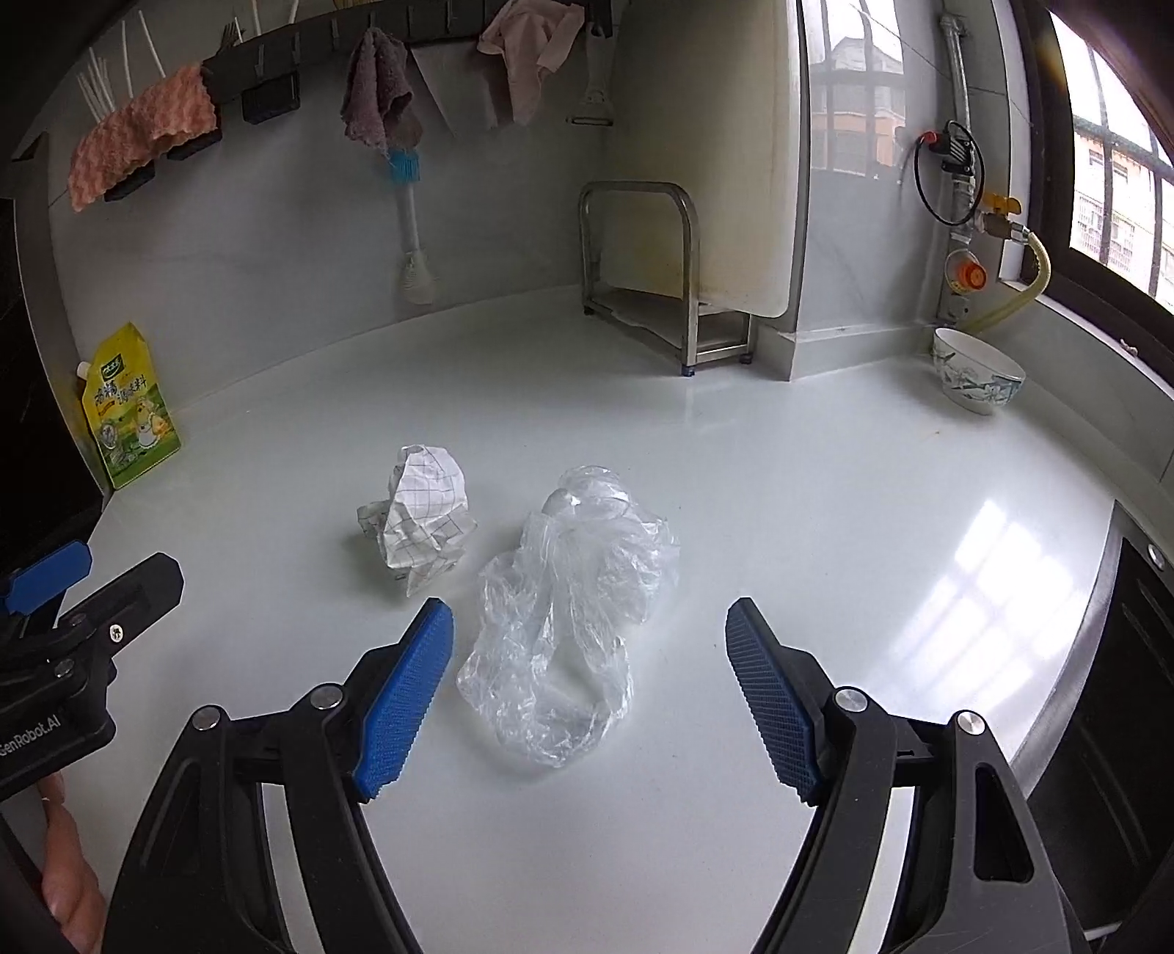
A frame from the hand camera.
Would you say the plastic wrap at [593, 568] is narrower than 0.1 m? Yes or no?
yes
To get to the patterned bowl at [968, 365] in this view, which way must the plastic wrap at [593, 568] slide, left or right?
right
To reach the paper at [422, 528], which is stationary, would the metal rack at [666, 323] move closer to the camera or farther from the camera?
closer
